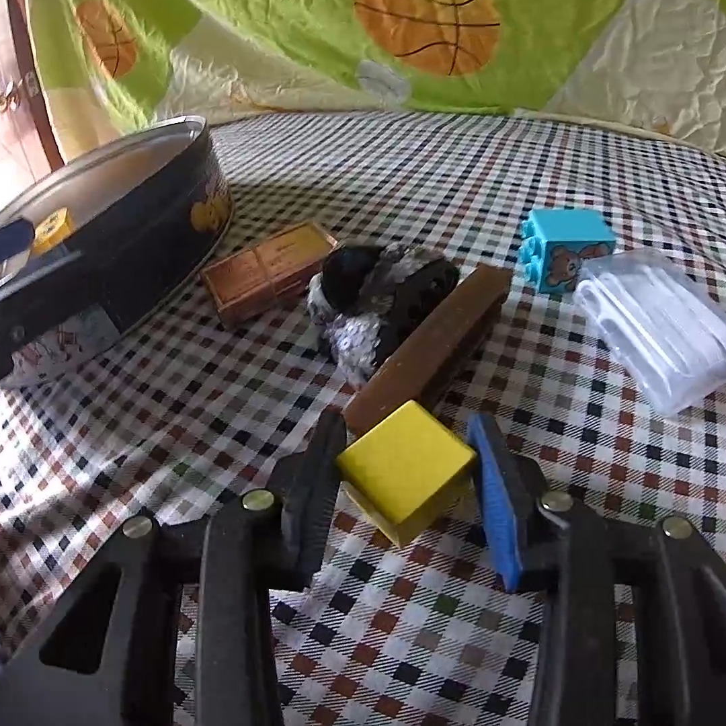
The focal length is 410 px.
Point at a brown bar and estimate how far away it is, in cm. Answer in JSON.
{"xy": [434, 354], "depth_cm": 14.2}
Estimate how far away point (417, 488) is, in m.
0.095
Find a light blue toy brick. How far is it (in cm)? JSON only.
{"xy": [558, 238], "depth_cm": 18.0}
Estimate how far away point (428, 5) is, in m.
0.335
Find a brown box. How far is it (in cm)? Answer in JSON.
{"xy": [266, 275], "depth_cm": 19.8}
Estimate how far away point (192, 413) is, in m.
0.154
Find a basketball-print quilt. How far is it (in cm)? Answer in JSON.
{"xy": [184, 11], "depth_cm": 39.2}
